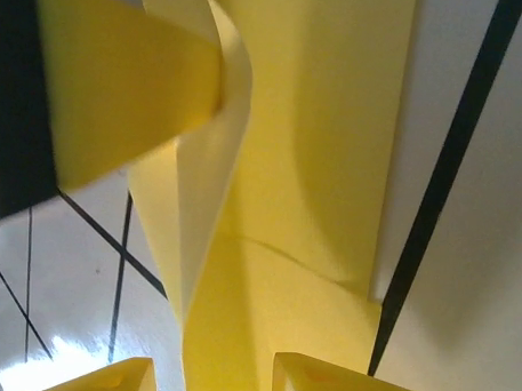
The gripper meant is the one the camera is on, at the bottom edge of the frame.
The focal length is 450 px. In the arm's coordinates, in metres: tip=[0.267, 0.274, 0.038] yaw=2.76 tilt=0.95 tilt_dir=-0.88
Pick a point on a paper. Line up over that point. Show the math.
Paper: at (305, 151)
Going straight down, the gripper lands at: (296, 346)
Gap right in the picture ≈ 0.005 m
Gap up in the picture ≈ 0.046 m
Picture right, in the arm's axes = (cos(yaw), sin(yaw)) = (cos(2.76), sin(2.76)) = (-0.928, 0.372)
Picture up, in the arm's axes = (-sin(yaw), cos(yaw)) = (-0.372, -0.928)
Move = gap right · picture right + gap up · picture up = 0.005 · (-0.928, 0.372) + 0.046 · (-0.372, -0.928) = (-0.022, -0.041) m
Target = tip + move = (0.267, 0.274) + (-0.022, -0.041) = (0.245, 0.233) m
Length of the move = √((-0.022)² + (-0.041)²) = 0.047 m
Lined up to begin with (within 0.02 m)? 0.047 ≥ 0.02, so no
